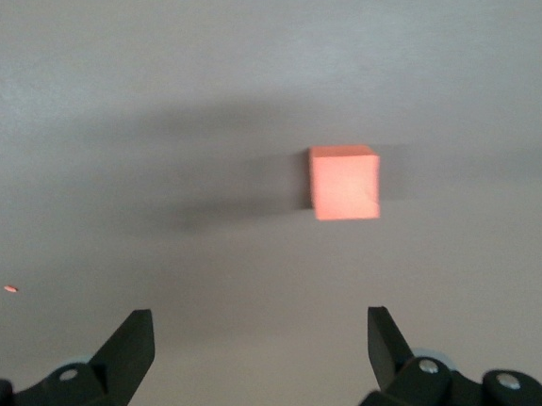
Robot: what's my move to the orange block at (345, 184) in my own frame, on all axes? Right: 7.1 centimeters; up: 3.5 centimeters; forward: 19.3 centimeters
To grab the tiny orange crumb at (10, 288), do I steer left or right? Left
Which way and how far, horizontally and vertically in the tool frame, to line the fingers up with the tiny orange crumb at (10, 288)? Left: 33.1 centimeters; down: 10.8 centimeters
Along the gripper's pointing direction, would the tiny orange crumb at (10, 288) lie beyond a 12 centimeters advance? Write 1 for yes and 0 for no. 1
